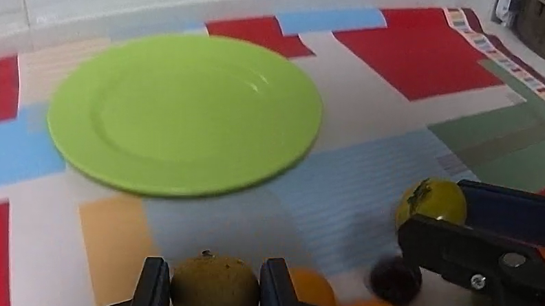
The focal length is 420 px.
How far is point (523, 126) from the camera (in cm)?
35.2
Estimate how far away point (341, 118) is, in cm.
34.7
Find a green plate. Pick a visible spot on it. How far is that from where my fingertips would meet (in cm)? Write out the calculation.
Where the fingertips would meet: pixel (213, 272), depth ≈ 13.1 cm
Green plate: pixel (171, 113), depth ≈ 34.0 cm
Forward = object depth − fingertip depth = 34.0 − 13.1 = 20.9 cm
Right of the fingertips ≈ -3.4 cm
Down from the fingertips ≈ -7.5 cm
Distance = √(forward² + right² + down²) = √(20.9² + (-3.4)² + (-7.5)²) = 22.5 cm
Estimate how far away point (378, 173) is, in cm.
29.5
